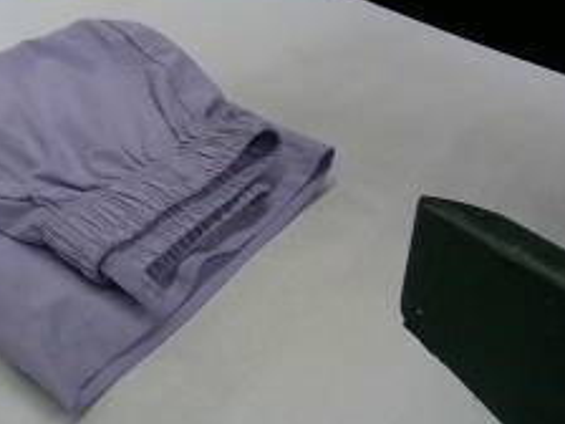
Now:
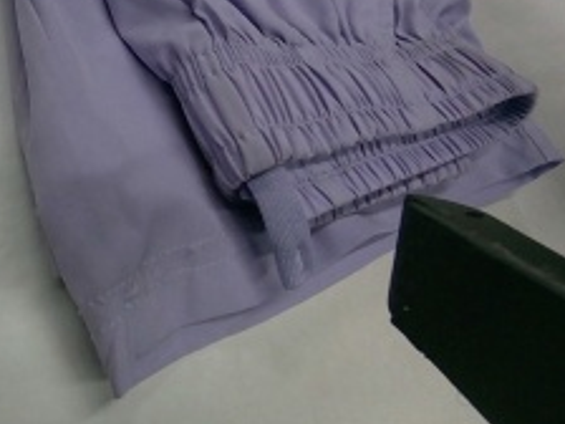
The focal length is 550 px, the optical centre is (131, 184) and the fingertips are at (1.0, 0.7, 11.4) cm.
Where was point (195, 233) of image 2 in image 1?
[84, 309]
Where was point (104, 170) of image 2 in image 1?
[13, 301]
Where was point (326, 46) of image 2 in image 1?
[128, 176]
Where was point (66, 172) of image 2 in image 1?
out of view
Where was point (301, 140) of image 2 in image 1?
[120, 232]
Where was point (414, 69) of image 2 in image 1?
[192, 156]
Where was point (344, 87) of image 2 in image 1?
[141, 191]
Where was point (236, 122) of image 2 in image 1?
[77, 243]
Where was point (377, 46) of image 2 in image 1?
[164, 157]
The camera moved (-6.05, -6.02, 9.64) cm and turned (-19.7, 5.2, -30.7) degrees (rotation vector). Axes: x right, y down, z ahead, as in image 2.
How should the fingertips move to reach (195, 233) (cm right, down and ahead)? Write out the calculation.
In image 1: (84, 309)
Lens distortion: small
Corrected for the turn = (84, 309) rotated by (19.7, -5.2, 30.7) degrees = (28, 72)
Disparity in x = 28 - 195 = -167 px
Pixels from centre = 28 - 131 = -103 px
Depth = (focal length × move right - pixels from centre × move ahead) / disparity = (550 × (-6.05) - (-103) × 9.64) / (-167) = (-3327.5 - (-992.92)) / (-167) = -2334.58 / (-167) = 14.0 cm
Right of the camera = (x - centre x) × depth / focal length = (195 - 131) × 14.0 / 550 = 1.6 cm
Down from the camera = (y - centre y) × depth / focal length = (233 - 184) × 14.0 / 550 = 1.2 cm
From the fingertips = (right, down, depth) - fingertips = (1.6, 1.2, 14.0) - (1.0, 0.7, 11.4) = (0.6, 0.5, 2.6) cm
Between the fingers? no
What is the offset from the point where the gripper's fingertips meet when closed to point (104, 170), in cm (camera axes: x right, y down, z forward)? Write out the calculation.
In image 1: (13, 301)
Lens distortion: small
Corrected for the turn = (13, 301) rotated by (19.7, -5.2, 30.7) degrees = (-34, 26)
Disparity in y = 26 - 170 = -144 px
Pixels from centre = 26 - 184 = -158 px
Depth = (focal length × move down - pixels from centre × move ahead) / disparity = (550 × (-6.02) - (-158) × 9.64) / (-144) = (-3311 - (-1523.12)) / (-144) = -1787.88 / (-144) = 12.4 cm
Right of the camera = (x - centre x) × depth / focal length = (104 - 131) × 12.4 / 550 = -0.6 cm
Down from the camera = (y - centre y) × depth / focal length = (170 - 184) × 12.4 / 550 = -0.3 cm
From the fingertips = (right, down, depth) - fingertips = (-0.6, -0.3, 12.4) - (1.0, 0.7, 11.4) = (-1.6, -1.0, 1.0) cm
Between the fingers? maybe
